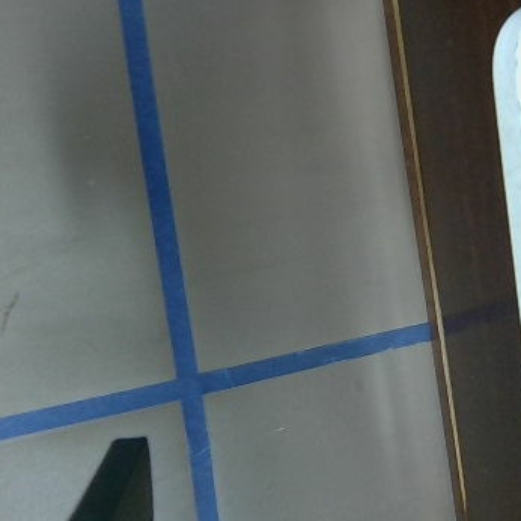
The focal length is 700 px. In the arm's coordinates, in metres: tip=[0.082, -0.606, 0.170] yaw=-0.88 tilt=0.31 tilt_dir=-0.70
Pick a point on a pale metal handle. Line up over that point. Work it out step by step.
Pale metal handle: pixel (517, 68)
Going straight down, the gripper lands at: (225, 303)
Gap right in the image ≈ 0.050 m
Gap up in the image ≈ 0.089 m
Image right, in the arm's axes = (cos(yaw), sin(yaw)) = (cos(-0.88), sin(-0.88)) = (0.637, -0.771)
Image up, in the arm's axes = (-sin(yaw), cos(yaw)) = (0.771, 0.637)
Move = gap right × image right + gap up × image up = 0.050 × (0.637, -0.771) + 0.089 × (0.771, 0.637) = (0.100, 0.018) m
Target = tip + move = (0.082, -0.606) + (0.100, 0.018) = (0.182, -0.588) m
Distance to move = √(0.100² + 0.018²) = 0.102 m
Lined up already (within 0.02 m)? 0.102 ≥ 0.02, so no
